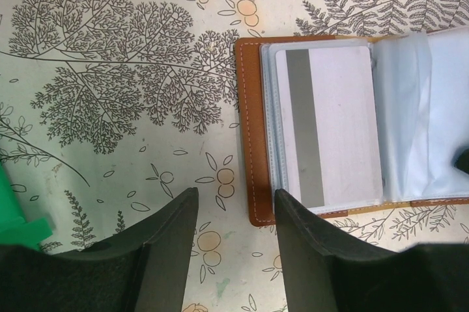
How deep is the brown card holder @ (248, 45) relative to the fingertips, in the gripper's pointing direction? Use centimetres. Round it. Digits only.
7
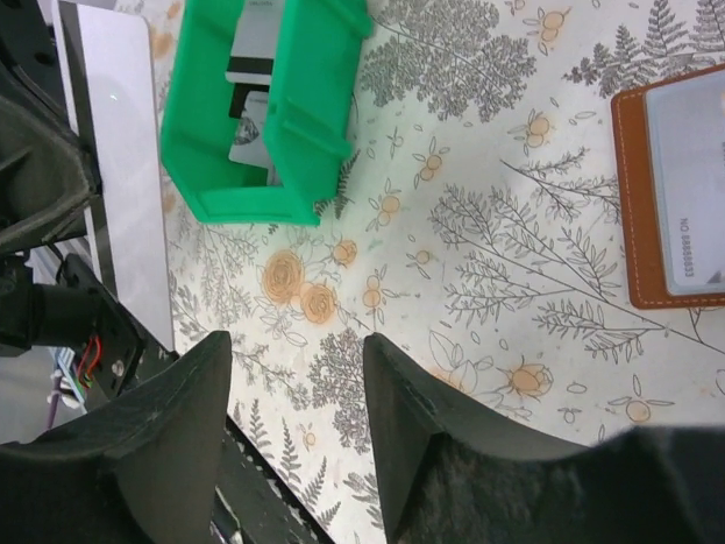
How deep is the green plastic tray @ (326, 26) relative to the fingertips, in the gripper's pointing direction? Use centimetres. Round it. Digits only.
25
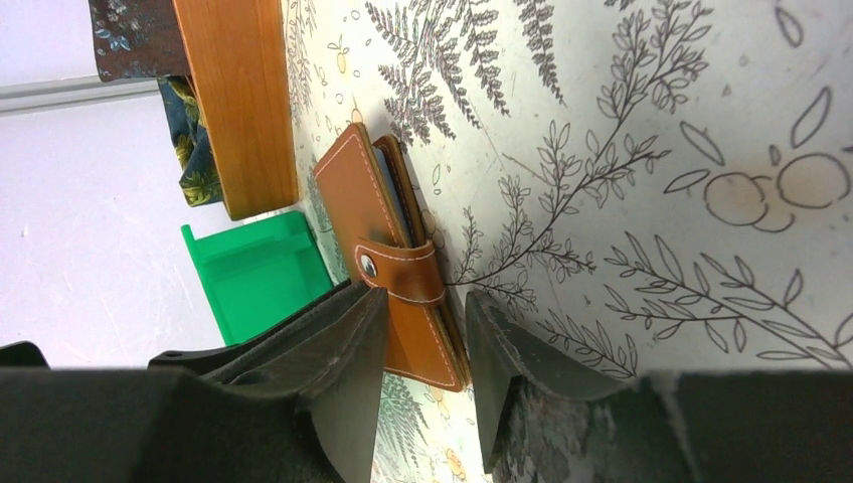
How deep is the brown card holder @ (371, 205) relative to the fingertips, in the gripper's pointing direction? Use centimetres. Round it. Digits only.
3
